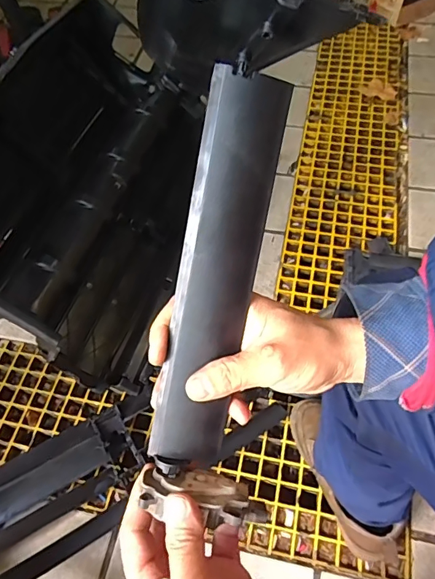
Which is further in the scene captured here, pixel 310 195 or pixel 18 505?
pixel 310 195

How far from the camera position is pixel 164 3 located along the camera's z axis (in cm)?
27.8

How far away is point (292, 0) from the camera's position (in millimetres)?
221

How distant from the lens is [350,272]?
3.546ft

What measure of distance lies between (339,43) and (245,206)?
5.183ft

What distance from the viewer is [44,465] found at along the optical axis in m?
0.824

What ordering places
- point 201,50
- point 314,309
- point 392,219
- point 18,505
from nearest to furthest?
point 201,50 → point 18,505 → point 314,309 → point 392,219

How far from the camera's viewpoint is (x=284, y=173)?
1.289 meters

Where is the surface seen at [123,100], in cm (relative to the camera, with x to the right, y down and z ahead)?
(-24.9, -49.9, 118.9)

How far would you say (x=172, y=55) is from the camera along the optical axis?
32.6 centimetres

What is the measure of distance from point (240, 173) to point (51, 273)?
2.008ft

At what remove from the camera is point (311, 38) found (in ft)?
0.868

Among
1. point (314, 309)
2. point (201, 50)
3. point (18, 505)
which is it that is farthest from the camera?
point (314, 309)

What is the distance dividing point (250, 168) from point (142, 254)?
2.496 feet

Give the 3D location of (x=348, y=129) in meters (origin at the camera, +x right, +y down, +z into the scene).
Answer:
(0.399, -0.489, 1.369)

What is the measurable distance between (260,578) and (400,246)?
79.8 centimetres

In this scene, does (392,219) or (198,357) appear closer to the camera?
(198,357)

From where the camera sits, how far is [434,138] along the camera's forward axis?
1321 mm

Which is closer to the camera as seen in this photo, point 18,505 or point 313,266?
point 18,505

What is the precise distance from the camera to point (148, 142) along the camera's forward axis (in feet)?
3.571

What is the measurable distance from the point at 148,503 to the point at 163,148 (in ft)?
3.097

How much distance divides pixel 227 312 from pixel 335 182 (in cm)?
103.2

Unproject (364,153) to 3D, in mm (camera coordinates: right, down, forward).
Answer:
(429, -396, 1311)
